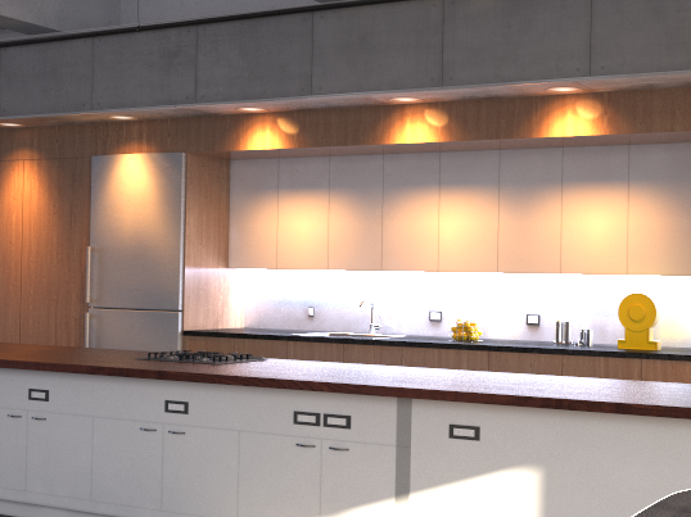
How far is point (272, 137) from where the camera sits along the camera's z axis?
861 centimetres

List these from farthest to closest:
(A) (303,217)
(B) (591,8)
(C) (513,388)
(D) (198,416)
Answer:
1. (A) (303,217)
2. (B) (591,8)
3. (D) (198,416)
4. (C) (513,388)

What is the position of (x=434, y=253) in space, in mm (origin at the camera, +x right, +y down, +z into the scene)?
(669, -38, 8474)

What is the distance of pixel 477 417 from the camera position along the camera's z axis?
536cm

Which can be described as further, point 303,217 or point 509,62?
point 303,217

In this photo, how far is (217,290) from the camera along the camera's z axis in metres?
9.36

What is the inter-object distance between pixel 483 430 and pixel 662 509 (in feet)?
8.87

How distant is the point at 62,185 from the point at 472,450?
548cm

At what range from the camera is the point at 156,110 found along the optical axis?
8721 mm

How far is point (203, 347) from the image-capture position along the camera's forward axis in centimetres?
890

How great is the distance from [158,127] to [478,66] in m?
3.07

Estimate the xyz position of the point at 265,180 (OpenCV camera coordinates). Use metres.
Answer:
(-0.65, -0.63, 9.30)

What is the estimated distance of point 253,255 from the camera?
9.35 m

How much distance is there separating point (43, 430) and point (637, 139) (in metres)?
4.16

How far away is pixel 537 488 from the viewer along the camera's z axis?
17.0 feet

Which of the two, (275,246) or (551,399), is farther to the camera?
(275,246)

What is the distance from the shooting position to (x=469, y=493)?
5369 millimetres

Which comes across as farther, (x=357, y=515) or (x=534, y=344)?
(x=534, y=344)

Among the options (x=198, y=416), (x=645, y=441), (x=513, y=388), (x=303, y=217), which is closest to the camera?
(x=645, y=441)

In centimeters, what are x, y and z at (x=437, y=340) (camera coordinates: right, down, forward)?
(66, 59, 811)

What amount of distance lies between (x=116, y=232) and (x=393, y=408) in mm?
4355

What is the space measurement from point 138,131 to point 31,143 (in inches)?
46.4

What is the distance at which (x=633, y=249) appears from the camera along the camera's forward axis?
7.67 metres
